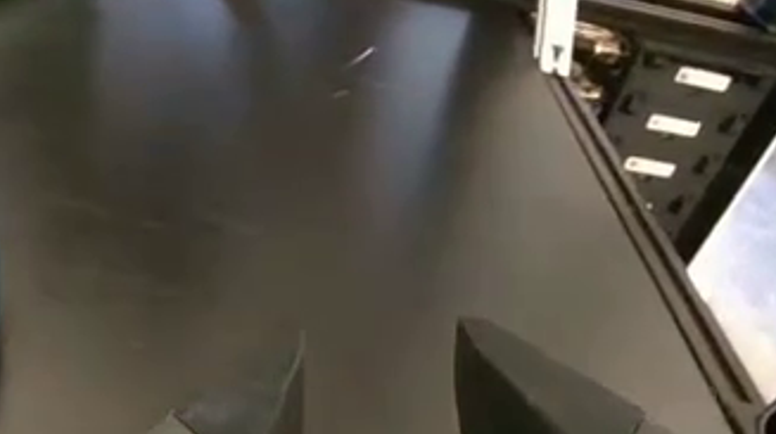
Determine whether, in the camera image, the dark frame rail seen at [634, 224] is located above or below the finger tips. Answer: above
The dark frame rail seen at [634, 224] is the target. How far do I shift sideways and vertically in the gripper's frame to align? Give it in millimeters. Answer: 149 mm to the right and 77 mm down
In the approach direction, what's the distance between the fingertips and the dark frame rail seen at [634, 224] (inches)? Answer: approximately 10.0 in
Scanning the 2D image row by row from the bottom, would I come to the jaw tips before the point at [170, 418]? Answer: no
